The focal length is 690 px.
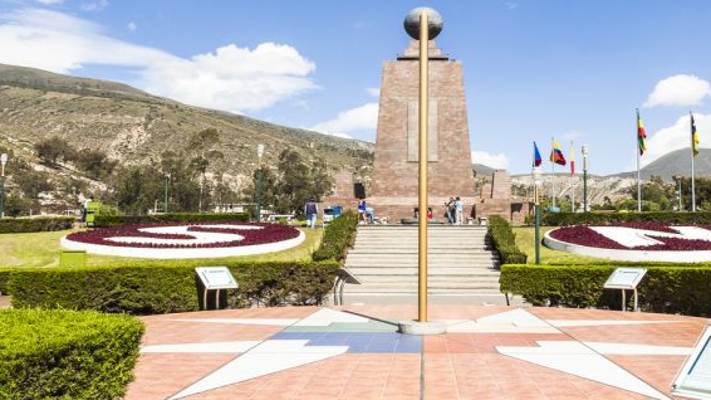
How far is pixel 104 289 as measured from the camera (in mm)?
15508

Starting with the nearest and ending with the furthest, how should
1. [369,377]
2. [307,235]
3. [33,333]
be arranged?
[33,333]
[369,377]
[307,235]

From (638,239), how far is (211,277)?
1472cm

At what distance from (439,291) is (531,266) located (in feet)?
10.5

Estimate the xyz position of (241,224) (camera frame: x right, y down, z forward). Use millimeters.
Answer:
(-4911, 1131, 31209)

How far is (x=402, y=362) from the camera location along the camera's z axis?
8.93 metres

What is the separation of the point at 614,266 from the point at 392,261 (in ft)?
25.0

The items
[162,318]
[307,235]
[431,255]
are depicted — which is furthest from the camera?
[307,235]

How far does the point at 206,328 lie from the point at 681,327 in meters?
8.63

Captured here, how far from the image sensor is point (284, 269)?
1649cm

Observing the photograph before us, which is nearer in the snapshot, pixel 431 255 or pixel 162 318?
pixel 162 318

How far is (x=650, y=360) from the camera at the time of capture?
887 cm

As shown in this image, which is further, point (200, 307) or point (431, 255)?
point (431, 255)

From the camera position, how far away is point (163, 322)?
13.9 m

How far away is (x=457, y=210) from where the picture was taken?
3051 centimetres

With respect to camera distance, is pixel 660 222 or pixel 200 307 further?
pixel 660 222

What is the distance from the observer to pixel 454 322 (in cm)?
1277

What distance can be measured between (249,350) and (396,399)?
3649 mm

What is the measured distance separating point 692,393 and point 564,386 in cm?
318

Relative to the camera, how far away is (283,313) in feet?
47.8

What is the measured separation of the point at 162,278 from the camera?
15.7m

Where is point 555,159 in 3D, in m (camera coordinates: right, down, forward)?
(11.50, -2.29, 38.15)

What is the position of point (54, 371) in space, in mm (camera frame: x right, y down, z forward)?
(-1879, 1093, 4558)
